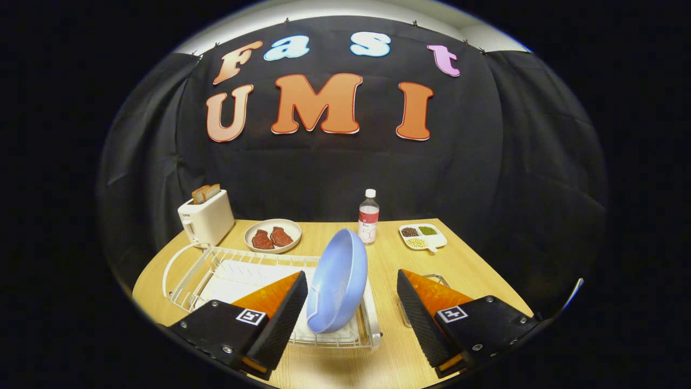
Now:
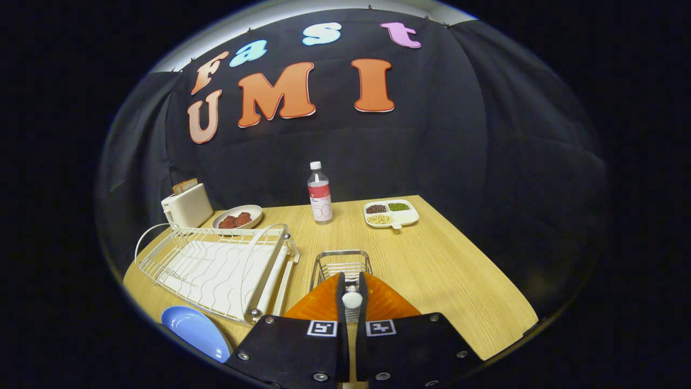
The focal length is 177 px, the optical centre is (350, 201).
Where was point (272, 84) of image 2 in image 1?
[316, 91]
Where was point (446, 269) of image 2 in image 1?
[473, 283]
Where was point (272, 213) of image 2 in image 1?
[308, 230]
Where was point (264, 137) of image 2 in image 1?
[299, 147]
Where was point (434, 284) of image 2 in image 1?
[468, 295]
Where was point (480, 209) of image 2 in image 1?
[483, 231]
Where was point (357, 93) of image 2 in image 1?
[400, 118]
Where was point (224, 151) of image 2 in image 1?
[249, 154]
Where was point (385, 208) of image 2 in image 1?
[417, 232]
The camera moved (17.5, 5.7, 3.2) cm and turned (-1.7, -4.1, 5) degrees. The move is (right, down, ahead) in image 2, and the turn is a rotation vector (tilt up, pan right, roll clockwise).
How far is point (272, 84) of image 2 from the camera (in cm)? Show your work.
Match in image 1: (316, 91)
Lens distortion: too large to triangulate
Depth ≈ 50.3 cm
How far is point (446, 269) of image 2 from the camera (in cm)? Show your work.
Match in image 1: (473, 283)
Lens distortion: too large to triangulate
Depth ≈ 26.3 cm
